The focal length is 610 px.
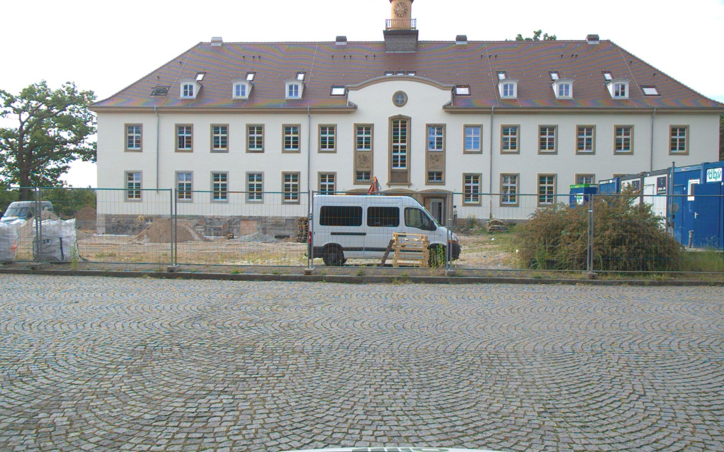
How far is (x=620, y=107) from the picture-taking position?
47.5m

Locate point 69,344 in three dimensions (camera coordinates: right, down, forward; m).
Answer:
(-3.49, 1.36, 7.11)

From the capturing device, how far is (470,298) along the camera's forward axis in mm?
11209

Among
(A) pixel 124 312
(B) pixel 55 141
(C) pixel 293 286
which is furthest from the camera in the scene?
(B) pixel 55 141

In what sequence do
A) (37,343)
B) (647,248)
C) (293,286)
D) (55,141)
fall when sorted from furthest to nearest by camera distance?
(55,141), (647,248), (293,286), (37,343)

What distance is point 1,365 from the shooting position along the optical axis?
6.17 m

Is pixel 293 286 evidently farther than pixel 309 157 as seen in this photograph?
No

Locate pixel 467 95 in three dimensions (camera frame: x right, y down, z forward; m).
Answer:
(8.16, -9.96, 50.08)

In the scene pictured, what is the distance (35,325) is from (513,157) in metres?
44.1

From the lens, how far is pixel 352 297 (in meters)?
11.1

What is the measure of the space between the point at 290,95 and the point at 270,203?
8.78 m

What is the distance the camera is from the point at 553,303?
34.5 ft

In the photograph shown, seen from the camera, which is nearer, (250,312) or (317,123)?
(250,312)

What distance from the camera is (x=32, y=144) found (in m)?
75.9

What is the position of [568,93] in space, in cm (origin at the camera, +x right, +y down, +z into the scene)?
(1621, -997, 4930)

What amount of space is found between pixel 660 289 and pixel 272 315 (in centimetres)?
875

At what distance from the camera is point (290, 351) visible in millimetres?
6891

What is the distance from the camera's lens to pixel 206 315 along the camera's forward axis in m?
9.04

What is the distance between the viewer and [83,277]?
14.9m

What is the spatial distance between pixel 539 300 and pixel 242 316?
17.1ft

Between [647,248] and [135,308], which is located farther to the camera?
[647,248]

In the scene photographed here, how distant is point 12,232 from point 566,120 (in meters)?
41.7

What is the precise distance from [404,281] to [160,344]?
848 centimetres
